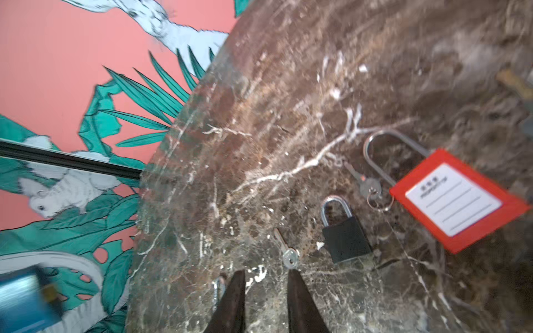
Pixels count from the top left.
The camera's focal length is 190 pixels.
1. Assuming the small silver key at pixel 289,257 and the red padlock at pixel 458,202 were identical in real size, which would cover more pixels, the red padlock at pixel 458,202 or the small silver key at pixel 289,257?
the red padlock
2. Viewed in portrait after an anticlockwise quarter-turn, does the red padlock at pixel 458,202 lie toward the bottom or top?
top
3. Packing a shelf left to right in the order shown in the photo, does the small silver key at pixel 289,257 go in after or before the red padlock at pixel 458,202?
before
4. If a marble started at the black padlock at pixel 347,243 and rolled straight toward the left edge of the photo, would it cross the photo's centre line?
yes
5. Would nudging the black padlock at pixel 347,243 a little to the right in the camera's view make the gap between the black padlock at pixel 347,243 and the gripper smaller or larger?
larger
6. If you ran a tape measure from the lens to each object, which of the small silver key at pixel 289,257 or the red padlock at pixel 458,202 would give the larger reading?
the small silver key
